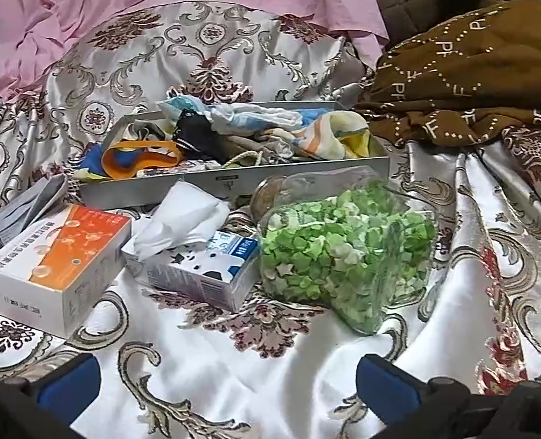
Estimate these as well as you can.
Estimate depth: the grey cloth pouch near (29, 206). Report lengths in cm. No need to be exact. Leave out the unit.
32
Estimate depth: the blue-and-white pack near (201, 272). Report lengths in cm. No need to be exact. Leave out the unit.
30
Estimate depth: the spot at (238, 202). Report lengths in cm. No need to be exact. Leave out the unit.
44
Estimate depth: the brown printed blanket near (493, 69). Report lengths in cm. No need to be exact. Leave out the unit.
45
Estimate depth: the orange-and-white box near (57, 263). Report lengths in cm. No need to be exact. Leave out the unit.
26
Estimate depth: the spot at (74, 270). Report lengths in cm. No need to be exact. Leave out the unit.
26
